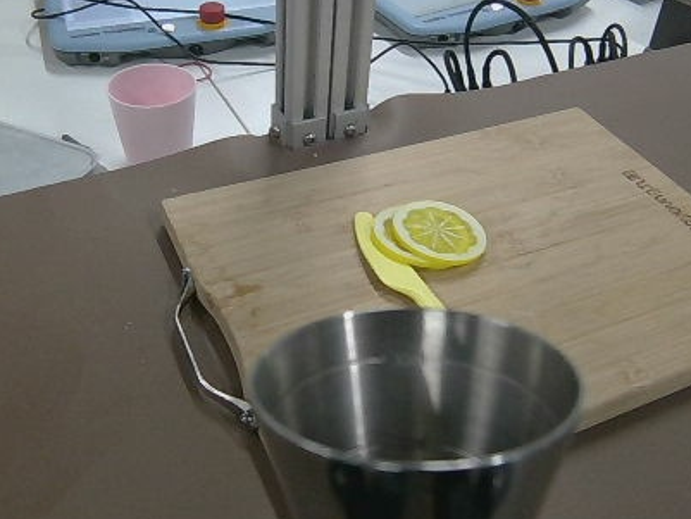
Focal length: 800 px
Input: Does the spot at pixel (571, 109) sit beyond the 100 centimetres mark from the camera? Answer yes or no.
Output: No.
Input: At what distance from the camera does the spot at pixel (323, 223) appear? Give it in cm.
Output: 49 centimetres.
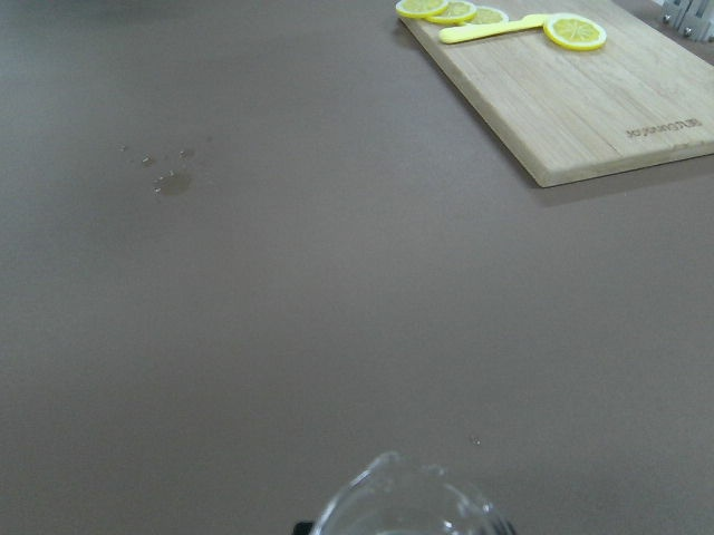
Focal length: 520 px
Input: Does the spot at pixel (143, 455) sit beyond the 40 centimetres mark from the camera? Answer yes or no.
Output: No.
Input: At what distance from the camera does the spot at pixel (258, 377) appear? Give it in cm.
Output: 28 centimetres.
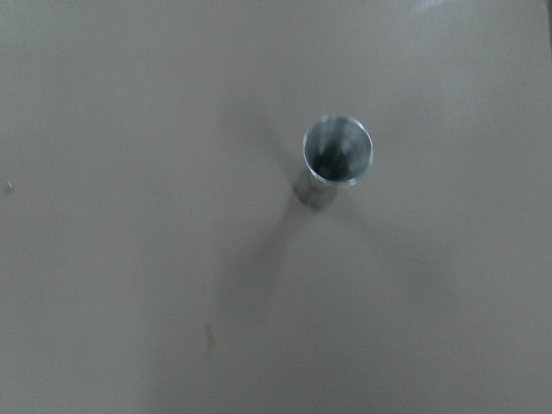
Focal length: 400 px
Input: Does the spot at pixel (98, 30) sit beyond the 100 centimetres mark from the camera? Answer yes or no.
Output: No.
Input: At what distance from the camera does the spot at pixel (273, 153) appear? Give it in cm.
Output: 39 centimetres.
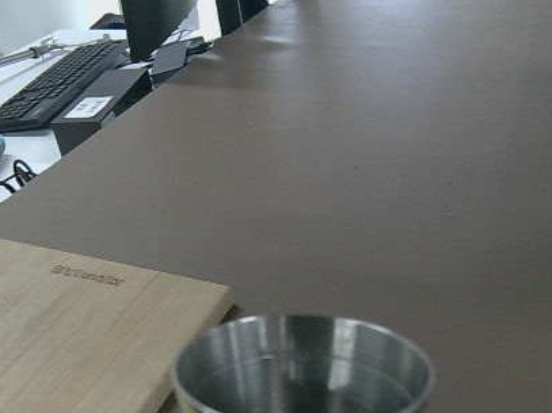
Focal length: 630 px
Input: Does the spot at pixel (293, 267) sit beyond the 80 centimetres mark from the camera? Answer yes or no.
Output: No.
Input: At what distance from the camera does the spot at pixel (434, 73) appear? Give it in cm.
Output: 85 centimetres.
